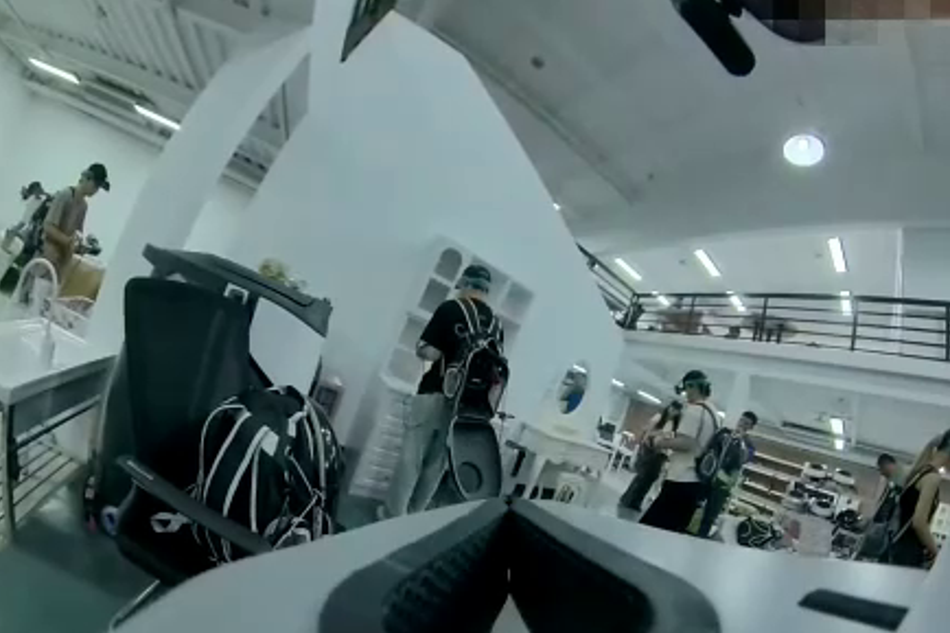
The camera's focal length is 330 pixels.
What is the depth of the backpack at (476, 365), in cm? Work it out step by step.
Physical size ≈ 47.6 cm
Opposite edges: (468, 412), (484, 322)
Size in pixels = √((484 - 468)² + (412 - 322)²) = 91 px
Depth = focal length · physical size / size in pixels = 330 · 47.6 / 91 = 172.6 cm
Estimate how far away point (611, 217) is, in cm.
684.5
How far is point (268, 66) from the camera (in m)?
1.109
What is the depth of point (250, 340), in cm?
89.2
